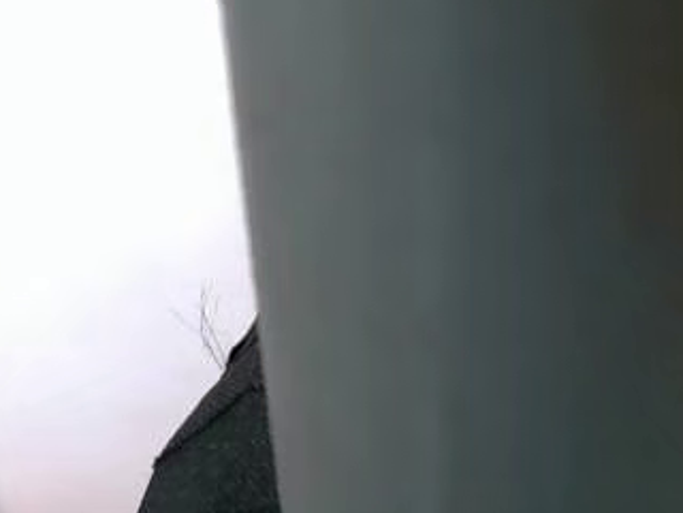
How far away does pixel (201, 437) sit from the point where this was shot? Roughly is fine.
Around 8 cm
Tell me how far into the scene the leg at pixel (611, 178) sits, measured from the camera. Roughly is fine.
Around 5 cm
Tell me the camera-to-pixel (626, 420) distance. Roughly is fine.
Around 6 cm
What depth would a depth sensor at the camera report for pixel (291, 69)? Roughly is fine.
Around 6 cm
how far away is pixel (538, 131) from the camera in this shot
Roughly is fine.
Around 5 cm
